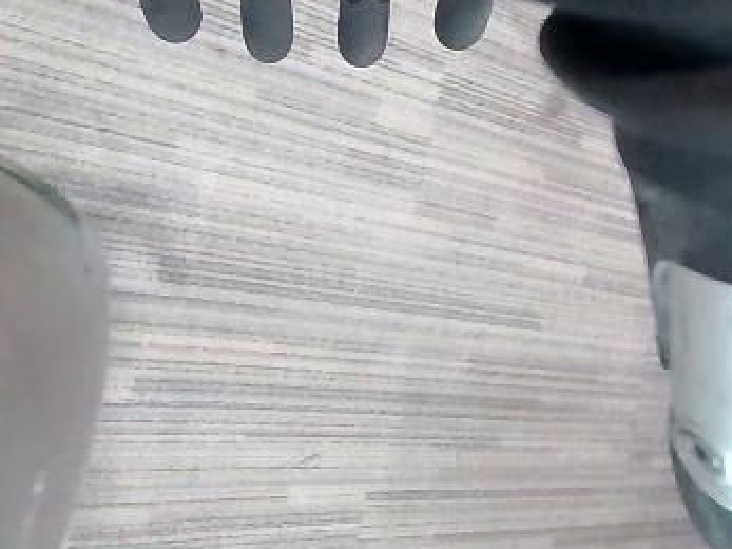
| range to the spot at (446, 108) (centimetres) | 78 |
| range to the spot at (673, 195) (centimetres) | 8 |
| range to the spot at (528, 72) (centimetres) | 85 |
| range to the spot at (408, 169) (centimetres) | 76 |
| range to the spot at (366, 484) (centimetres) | 78 |
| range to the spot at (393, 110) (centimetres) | 74 |
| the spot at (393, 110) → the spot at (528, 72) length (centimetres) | 23 |
